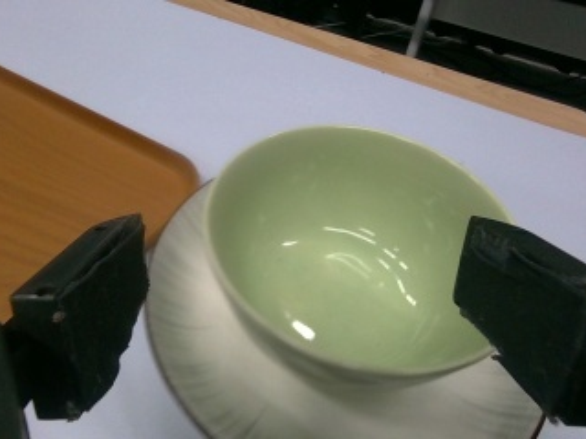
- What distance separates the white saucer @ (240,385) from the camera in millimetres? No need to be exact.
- roughly 170 millimeters
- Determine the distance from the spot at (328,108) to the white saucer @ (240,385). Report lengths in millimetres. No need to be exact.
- roughly 241 millimeters
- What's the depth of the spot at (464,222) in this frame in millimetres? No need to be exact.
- roughly 181 millimeters
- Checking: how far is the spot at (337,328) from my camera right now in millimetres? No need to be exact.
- roughly 190 millimeters
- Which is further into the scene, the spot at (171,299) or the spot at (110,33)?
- the spot at (110,33)
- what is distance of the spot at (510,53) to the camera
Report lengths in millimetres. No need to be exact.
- roughly 1813 millimeters
